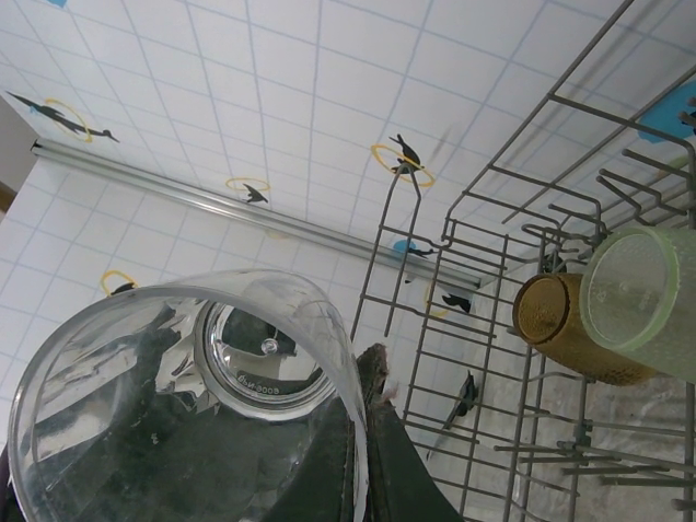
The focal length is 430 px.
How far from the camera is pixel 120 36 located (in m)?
0.512

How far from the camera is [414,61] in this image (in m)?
0.416

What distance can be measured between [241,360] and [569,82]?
386 mm

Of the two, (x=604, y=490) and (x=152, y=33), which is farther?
(x=152, y=33)

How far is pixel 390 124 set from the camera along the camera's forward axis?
0.520m

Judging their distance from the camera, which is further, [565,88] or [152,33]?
[152,33]

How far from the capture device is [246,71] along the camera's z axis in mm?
505

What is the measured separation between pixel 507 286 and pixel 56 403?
0.697 m

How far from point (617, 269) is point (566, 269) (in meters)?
0.349

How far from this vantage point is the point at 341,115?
20.93 inches

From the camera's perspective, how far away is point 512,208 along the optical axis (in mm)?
561

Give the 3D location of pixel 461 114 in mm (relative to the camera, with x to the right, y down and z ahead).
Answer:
(124, -160, 466)

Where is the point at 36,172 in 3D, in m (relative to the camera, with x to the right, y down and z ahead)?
(-0.642, -0.183, 0.879)

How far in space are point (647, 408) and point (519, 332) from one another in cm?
15.5

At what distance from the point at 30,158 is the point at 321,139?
79.3 cm

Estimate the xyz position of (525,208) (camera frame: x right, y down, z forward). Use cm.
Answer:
(24.9, -7.3, 59.5)

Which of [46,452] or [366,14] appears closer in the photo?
[46,452]

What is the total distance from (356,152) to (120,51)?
1.064ft

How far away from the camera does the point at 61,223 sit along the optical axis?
2.821 feet

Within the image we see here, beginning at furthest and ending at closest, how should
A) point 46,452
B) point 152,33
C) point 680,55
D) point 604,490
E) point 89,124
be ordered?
point 89,124
point 152,33
point 604,490
point 680,55
point 46,452

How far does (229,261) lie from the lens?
2.894 feet

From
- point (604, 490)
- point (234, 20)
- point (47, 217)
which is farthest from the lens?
point (47, 217)

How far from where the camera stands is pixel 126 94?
630 mm
